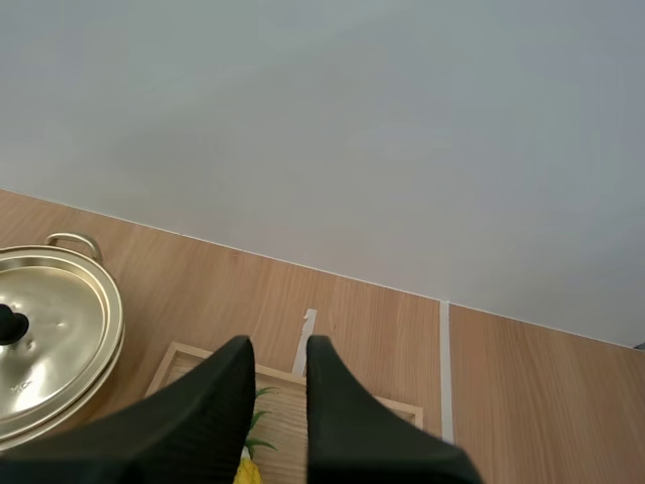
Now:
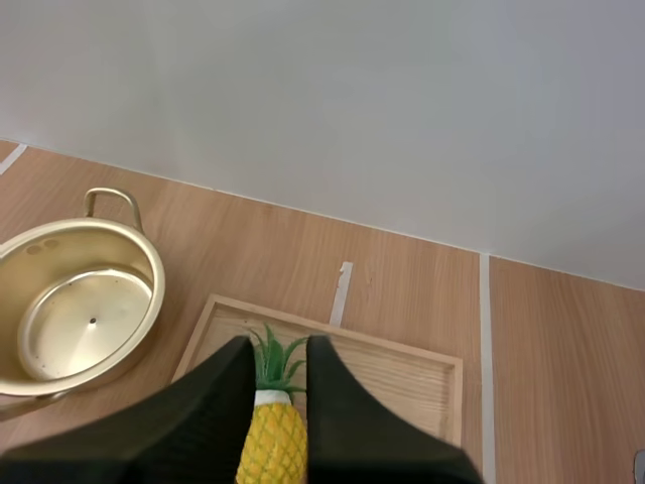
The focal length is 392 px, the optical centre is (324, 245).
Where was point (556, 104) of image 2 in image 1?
[502, 168]
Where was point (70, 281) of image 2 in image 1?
hidden
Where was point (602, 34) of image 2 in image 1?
[535, 113]
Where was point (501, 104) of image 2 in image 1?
[453, 166]
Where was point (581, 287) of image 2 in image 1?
[534, 335]
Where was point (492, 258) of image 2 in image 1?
[452, 306]
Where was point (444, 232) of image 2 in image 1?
[406, 280]
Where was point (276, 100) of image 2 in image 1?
[244, 154]
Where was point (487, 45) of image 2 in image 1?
[438, 116]
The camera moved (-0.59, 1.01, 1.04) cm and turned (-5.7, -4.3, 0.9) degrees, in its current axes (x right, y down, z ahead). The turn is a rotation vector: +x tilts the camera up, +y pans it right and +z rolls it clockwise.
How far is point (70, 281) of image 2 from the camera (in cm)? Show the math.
Same point in image 1: hidden, so can't triangulate
Estimated depth ≈ 40.5 cm
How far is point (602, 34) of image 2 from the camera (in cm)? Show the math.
Same point in image 1: (535, 113)
Lens distortion: small
Without the rotation = (535, 113) rotated by (5.7, 4.3, -0.9) degrees = (582, 57)
Disparity in y = 57 − 34 = 23 px
Pixels from centre = 57 − 245 = -188 px
Depth = (focal length × move down − pixels from centre × move ahead) / disparity = (392 × 1.01 − (-188) × 1.04) / 23 = (395.92 − (-195.52)) / 23 = 591.44 / 23 = 25.7 cm
